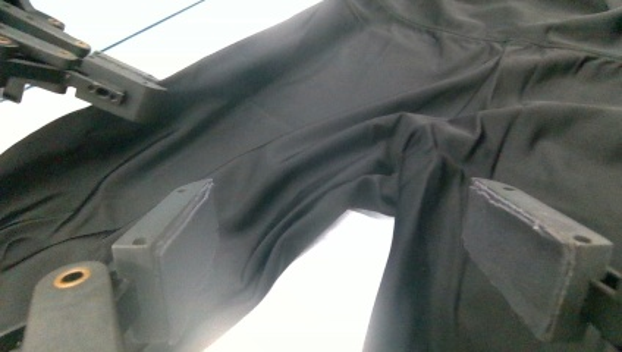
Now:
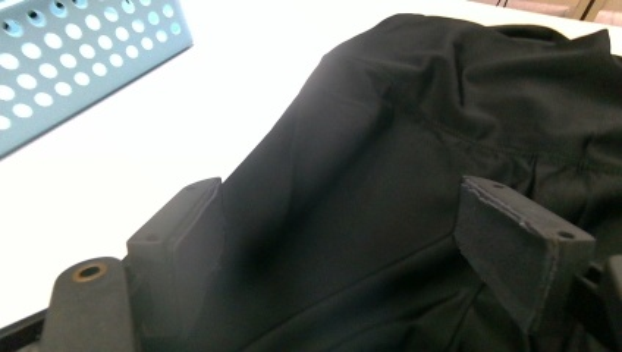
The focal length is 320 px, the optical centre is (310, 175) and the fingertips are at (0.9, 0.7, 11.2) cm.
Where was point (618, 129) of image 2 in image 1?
[573, 21]
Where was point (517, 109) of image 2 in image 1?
[499, 14]
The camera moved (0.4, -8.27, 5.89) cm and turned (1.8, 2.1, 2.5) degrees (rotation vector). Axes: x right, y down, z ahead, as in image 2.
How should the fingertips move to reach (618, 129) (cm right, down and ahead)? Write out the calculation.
Same point in image 1: (573, 21)
Lens distortion: small
With the camera's turn undone = (573, 21) rotated by (-1.8, -2.1, -2.5) degrees = (544, 27)
Shift in y = 27 - 129 = -102 px
Pixels from centre = 27 - 175 = -148 px
Depth = (focal length · move down - pixels from centre · move ahead) / shift = (320 · (-8.27) - (-148) · 5.89) / (-102) = (-2646.4 - (-871.72)) / (-102) = -1774.68 / (-102) = 17.4 cm
Right of the camera ≈ 16.9 cm
Down from the camera ≈ -2.5 cm
Offset = (right, down, depth) - fingertips = (16.9, -2.5, 17.4) - (0.9, 0.7, 11.2) = (16.0, -3.2, 6.2) cm
Is that point where the fingertips would close? no
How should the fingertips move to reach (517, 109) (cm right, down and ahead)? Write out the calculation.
Same point in image 1: (499, 14)
Lens distortion: small
With the camera's turn undone = (499, 14) rotated by (-1.8, -2.1, -2.5) degrees = (474, 22)
Shift in y = 22 - 109 = -87 px
Pixels from centre = 22 - 175 = -153 px
Depth = (focal length · move down - pixels from centre · move ahead) / shift = (320 · (-8.27) - (-153) · 5.89) / (-87) = (-2646.4 - (-901.17)) / (-87) = -1745.23 / (-87) = 20.1 cm
Right of the camera = (x - centre x) · depth / focal length = (517 - 310) · 20.1 / 320 = 13.0 cm
Down from the camera = (y - centre y) · depth / focal length = (109 - 175) · 20.1 / 320 = -4.1 cm
Offset = (right, down, depth) - fingertips = (13.0, -4.1, 20.1) - (0.9, 0.7, 11.2) = (12.1, -4.8, 8.9) cm
Is that point where the fingertips would close? no
